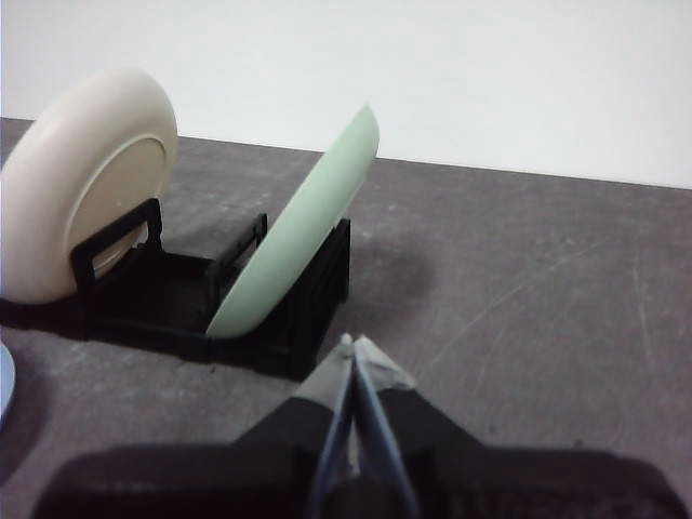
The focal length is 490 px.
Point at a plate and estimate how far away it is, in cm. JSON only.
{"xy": [325, 194], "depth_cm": 27.2}
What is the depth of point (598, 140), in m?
0.73
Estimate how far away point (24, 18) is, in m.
0.83
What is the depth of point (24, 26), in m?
0.83
